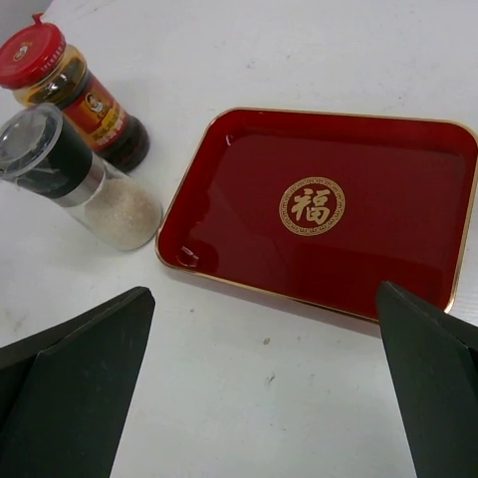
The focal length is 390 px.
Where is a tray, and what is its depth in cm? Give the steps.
Position in the image: (335, 209)
Opposite edges: (184, 176), (466, 232)
Size in pixels = √((466 − 184)² + (232 − 176)²) = 288 px
True size ≈ 23.8 cm
Depth = focal length × true size / size in pixels = 390 × 23.8 / 288 = 32.2 cm
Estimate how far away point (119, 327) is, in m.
0.118
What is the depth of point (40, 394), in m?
0.079
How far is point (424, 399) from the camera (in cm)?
10.2
